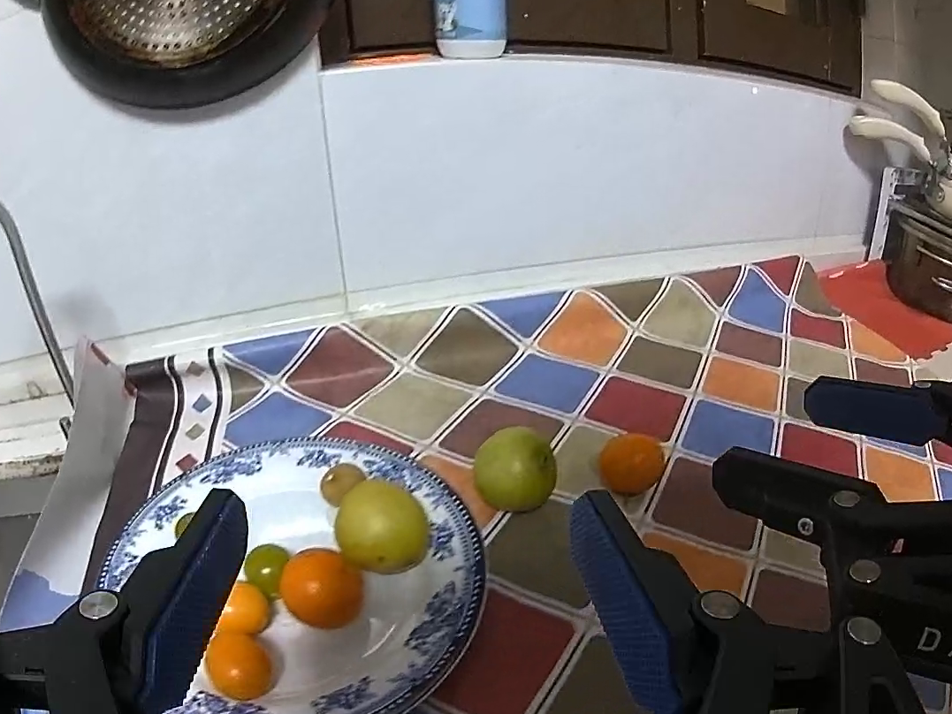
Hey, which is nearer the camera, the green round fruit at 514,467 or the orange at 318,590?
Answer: The orange.
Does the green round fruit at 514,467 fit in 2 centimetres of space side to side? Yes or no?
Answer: No.
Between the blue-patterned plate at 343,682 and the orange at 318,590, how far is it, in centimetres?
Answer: 4.6 centimetres.
